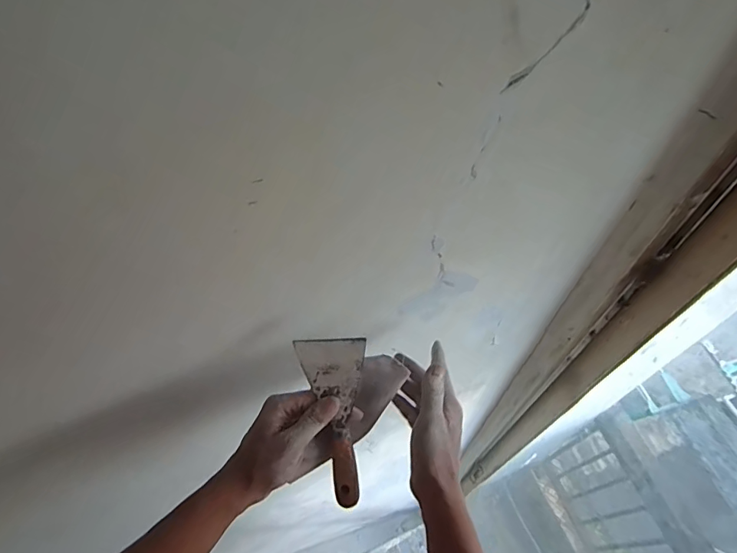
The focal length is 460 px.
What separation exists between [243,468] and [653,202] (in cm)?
49.1

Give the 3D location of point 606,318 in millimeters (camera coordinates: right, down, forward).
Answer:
(368, 65, 715)

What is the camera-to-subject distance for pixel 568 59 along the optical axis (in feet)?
1.051

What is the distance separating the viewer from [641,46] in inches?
13.06

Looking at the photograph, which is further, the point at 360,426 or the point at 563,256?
the point at 563,256

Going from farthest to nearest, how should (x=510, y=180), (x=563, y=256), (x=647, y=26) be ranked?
(x=563, y=256) → (x=510, y=180) → (x=647, y=26)

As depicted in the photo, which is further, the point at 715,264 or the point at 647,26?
the point at 715,264

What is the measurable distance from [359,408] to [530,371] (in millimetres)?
498

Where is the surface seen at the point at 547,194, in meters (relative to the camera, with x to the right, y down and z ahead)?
(0.174, -0.080, 0.452)

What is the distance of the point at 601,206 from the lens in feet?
1.632

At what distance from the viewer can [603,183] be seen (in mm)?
463

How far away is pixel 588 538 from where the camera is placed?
6.798 feet

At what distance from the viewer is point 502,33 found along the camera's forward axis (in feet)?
0.949

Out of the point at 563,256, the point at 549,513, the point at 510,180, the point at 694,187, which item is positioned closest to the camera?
the point at 510,180

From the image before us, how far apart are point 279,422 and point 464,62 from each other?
34.4 centimetres

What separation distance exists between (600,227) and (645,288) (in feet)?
0.434

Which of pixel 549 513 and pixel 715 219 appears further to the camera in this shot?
pixel 549 513

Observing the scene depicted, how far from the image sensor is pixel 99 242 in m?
0.340

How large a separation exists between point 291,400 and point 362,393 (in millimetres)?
77

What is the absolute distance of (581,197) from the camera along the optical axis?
473 mm

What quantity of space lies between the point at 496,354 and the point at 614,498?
1505 mm

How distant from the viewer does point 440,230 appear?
17.56 inches

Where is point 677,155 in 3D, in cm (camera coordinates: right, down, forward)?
(29.5, -11.6, 44.4)
